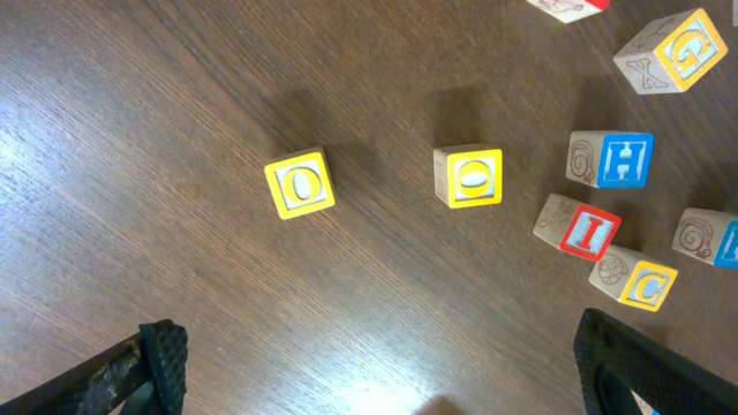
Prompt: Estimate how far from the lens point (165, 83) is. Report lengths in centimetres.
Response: Around 20.8 centimetres.

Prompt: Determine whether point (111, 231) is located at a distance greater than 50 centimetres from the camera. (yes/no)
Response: No.

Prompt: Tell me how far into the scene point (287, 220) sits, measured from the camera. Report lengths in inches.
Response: Around 9.2 inches.

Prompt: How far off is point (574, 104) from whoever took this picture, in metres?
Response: Around 0.231 metres.

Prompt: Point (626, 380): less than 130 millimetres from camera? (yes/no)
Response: Yes.

